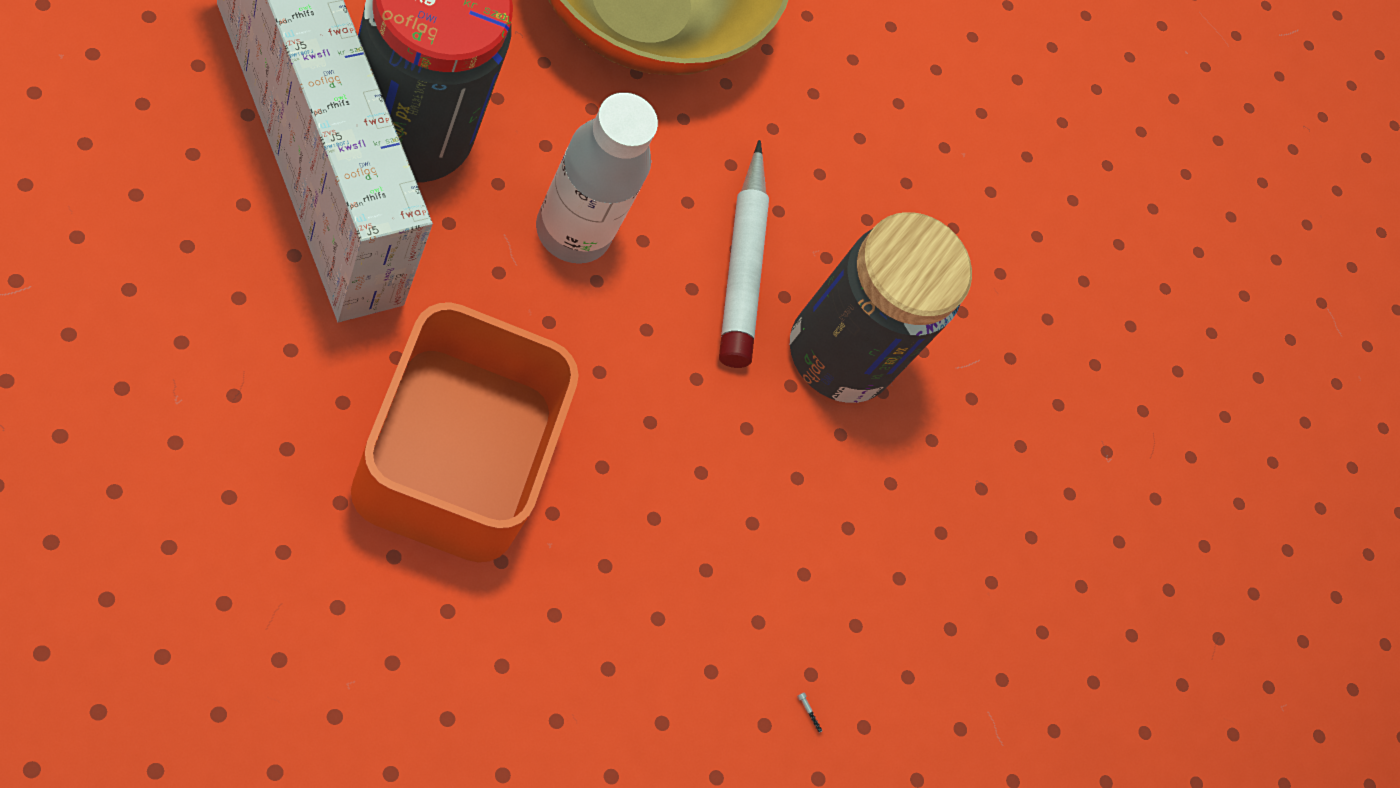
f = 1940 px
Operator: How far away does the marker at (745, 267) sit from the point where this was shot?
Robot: Looks like 42.0 inches.
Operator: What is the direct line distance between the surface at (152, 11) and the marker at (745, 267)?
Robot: About 13.7 inches.
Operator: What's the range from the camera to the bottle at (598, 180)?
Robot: That's 38.6 inches.
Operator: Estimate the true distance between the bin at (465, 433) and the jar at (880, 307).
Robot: My estimate is 8.7 inches.
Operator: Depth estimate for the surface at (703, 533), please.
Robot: Its depth is about 40.1 inches.
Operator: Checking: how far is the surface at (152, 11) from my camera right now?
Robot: 41.0 inches or so.
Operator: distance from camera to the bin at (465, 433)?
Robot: 39.3 inches, roughly.
